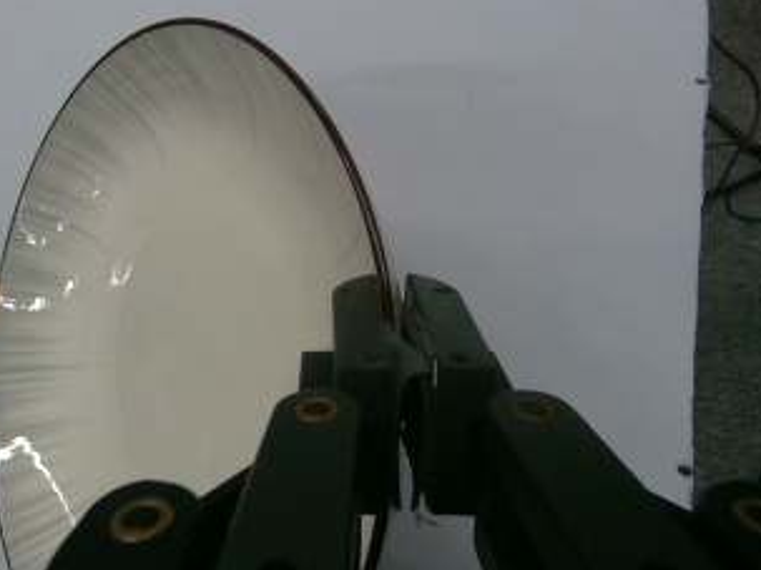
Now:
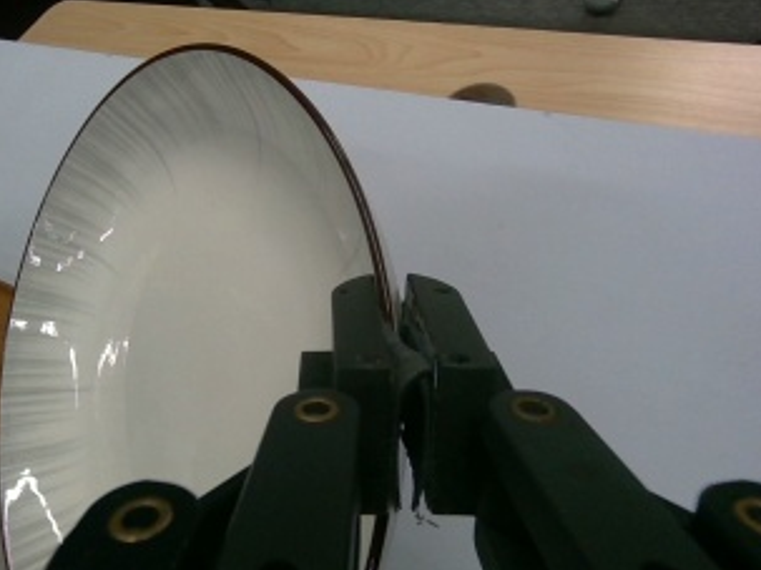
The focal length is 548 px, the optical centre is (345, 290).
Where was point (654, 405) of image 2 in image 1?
[384, 164]
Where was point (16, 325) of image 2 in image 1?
moved
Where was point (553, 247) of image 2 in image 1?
[279, 29]
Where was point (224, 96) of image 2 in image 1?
moved
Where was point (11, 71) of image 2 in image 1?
out of view
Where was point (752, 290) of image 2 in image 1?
[481, 15]
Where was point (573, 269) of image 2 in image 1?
[300, 47]
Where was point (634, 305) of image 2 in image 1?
[362, 66]
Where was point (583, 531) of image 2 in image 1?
on the gripper
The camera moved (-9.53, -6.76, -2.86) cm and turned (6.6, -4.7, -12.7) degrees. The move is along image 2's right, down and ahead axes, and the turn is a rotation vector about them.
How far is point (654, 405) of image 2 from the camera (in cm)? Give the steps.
Same point in image 1: (384, 164)
Lens distortion: small
Without the rotation = (384, 164) rotated by (-6.6, 4.7, 12.7) degrees = (448, 244)
Disparity in x = 448 − 654 = -206 px
Pixels from centre = 448 − 345 = 103 px
Depth = (focal length × move right − pixels from centre × move ahead) ÷ disparity = (548 × (-9.53) − 103 × (-2.86)) ÷ (-206) = (-5222.44 − (-294.58)) ÷ (-206) = -4927.86 ÷ (-206) = 23.9 cm
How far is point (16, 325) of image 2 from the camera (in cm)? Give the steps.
Same point in image 1: it moved, so can't triangulate
Depth by eye ≈ 20.2 cm
